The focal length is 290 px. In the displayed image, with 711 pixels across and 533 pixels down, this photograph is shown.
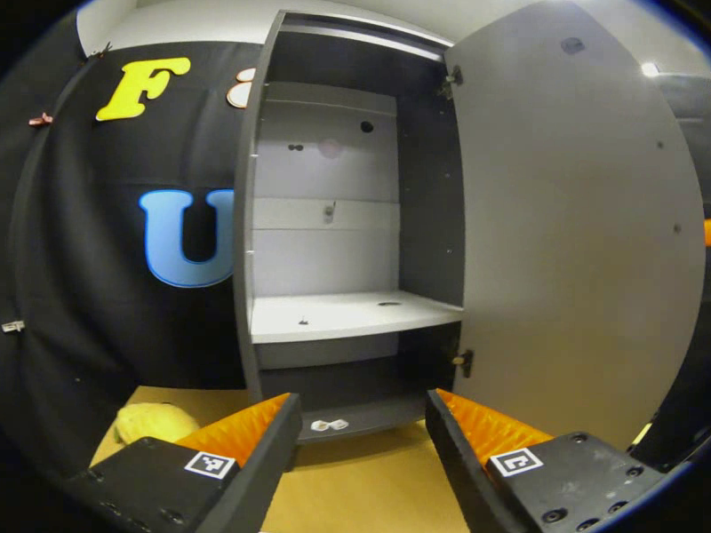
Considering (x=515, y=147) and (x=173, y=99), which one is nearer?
(x=515, y=147)

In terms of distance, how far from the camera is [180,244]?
67.7cm

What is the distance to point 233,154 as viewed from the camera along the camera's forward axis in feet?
2.360

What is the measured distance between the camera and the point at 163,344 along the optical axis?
66.5 cm

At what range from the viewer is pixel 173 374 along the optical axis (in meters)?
0.676

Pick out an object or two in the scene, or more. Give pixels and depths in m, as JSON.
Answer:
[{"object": "tall dark-grey cabinet", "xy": [335, 231], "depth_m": 0.654}, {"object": "white shelf", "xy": [348, 315], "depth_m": 0.449}, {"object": "bumpy yellow lemon-like fruit", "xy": [155, 423], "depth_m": 0.355}]

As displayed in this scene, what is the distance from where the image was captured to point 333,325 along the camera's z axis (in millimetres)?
390

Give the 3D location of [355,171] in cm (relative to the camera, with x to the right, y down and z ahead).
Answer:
(-0.1, -26.6, 66.3)

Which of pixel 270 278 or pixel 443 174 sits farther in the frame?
pixel 270 278

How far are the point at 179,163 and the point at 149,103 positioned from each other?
299 millimetres

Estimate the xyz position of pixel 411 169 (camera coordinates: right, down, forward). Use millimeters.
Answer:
(132, -262, 630)

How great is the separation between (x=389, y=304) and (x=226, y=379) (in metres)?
0.584

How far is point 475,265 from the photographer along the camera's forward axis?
0.431 m

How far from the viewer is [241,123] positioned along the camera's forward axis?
0.722 m

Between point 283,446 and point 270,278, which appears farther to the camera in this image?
point 270,278

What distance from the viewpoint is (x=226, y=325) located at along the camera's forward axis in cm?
73.6

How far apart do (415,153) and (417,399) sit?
60.2 centimetres

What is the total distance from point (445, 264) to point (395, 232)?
0.217 meters
